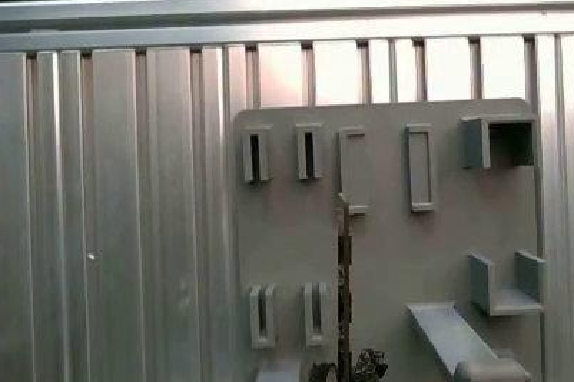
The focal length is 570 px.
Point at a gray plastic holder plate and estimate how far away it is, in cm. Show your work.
Position in the image: (430, 209)
Edges: (239, 261), (514, 256)
Size in the image = √((514 - 239)² + (261 - 256)²) = 275 px
Physical size ≈ 19.1 cm
Distance = focal length · physical size / size in the image = 570 · 19.1 / 275 = 39.6 cm
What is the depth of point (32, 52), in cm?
40.4
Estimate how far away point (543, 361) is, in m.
0.400
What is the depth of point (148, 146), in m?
0.402
